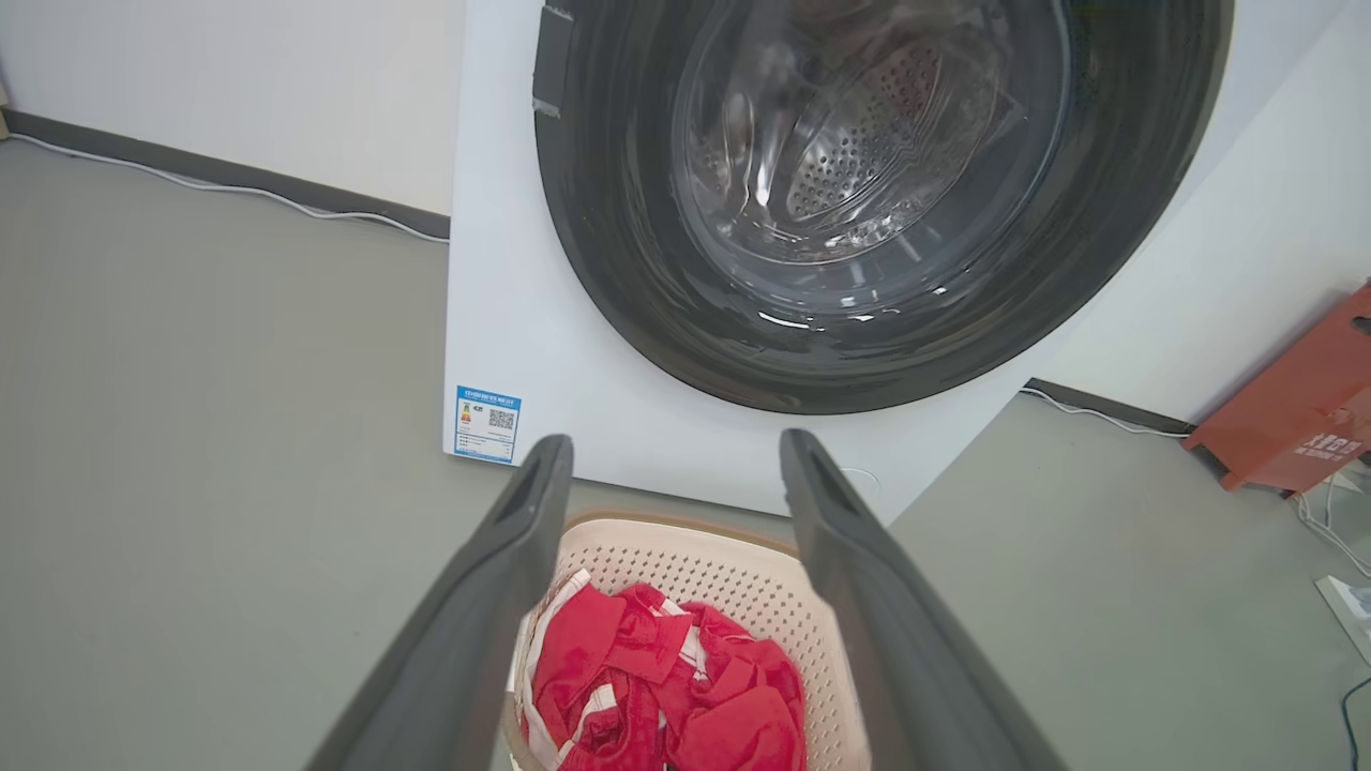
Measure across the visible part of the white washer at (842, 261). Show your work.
True size ≈ 60.8 cm
Edge pixels: (450, 261), (1123, 261)
Size in pixels = 1123 - 450 = 673 px
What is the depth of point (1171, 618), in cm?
92.0
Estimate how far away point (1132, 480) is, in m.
1.277
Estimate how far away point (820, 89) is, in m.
0.434
